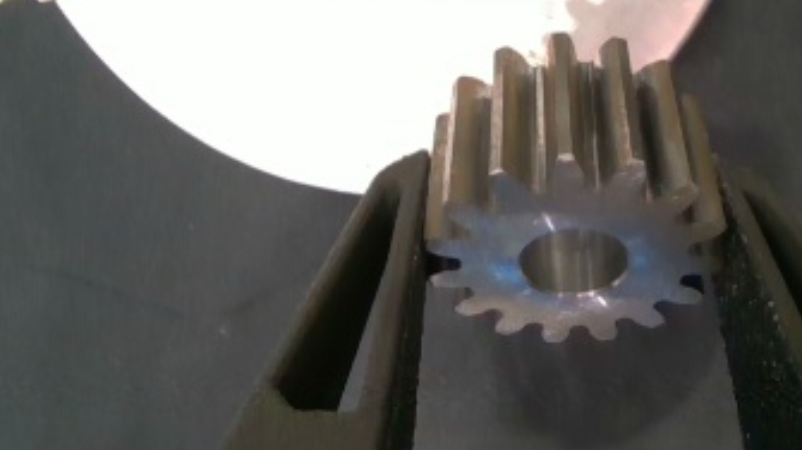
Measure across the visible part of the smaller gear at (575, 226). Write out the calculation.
True span ≈ 4.1 cm
Opposite edges: (575, 58), (575, 326)
Span in pixels = 326 - 58 = 268 px
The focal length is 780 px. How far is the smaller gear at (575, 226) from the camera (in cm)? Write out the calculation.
Distance from the camera = focal length · true span / span in pixels = 780 · 4.1 / 268 = 11.9 cm
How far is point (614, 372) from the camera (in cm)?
20.1
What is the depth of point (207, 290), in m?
0.188
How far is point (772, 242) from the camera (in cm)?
10.1
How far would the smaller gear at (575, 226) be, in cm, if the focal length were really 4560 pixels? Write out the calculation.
Distance from the camera = focal length · true span / span in pixels = 4560 · 4.1 / 268 = 69.8 cm
